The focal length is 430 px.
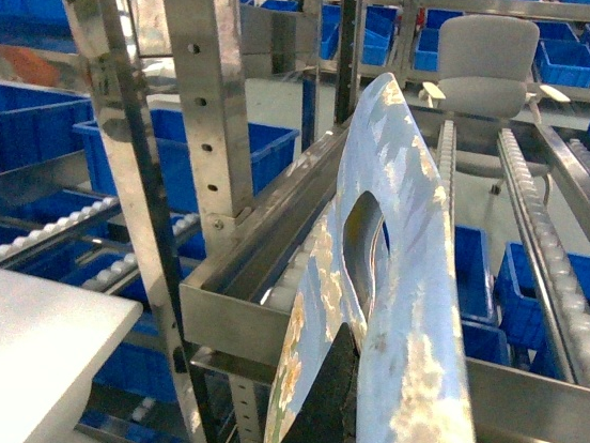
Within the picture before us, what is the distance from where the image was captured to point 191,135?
0.462m

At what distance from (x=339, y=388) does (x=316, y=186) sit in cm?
66.9

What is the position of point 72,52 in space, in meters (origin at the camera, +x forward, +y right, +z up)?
(0.425, -0.212, 0.161)

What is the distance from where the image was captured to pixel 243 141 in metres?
0.487

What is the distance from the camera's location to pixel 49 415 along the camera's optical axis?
464 millimetres

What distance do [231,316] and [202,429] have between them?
46.9 centimetres

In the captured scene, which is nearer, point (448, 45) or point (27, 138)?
point (27, 138)

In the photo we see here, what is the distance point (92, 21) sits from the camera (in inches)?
15.61

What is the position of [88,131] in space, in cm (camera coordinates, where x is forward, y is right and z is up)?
(106.7, -49.8, 21.7)

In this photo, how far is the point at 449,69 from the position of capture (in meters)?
1.677

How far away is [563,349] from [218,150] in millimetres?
414

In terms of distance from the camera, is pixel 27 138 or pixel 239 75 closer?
pixel 239 75

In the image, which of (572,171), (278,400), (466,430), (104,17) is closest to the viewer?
(466,430)

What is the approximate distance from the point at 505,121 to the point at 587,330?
0.843 metres

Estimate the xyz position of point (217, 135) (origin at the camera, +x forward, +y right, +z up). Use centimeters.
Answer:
(45.2, -8.0, 8.9)

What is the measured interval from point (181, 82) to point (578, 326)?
473 millimetres

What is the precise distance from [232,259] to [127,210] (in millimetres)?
141

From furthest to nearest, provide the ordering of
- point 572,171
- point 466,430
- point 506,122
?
point 506,122
point 572,171
point 466,430

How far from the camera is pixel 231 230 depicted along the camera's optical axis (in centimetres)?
51.5

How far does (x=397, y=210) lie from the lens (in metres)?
0.076

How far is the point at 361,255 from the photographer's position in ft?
0.350

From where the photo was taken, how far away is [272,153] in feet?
3.486

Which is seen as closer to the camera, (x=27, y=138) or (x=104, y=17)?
(x=104, y=17)
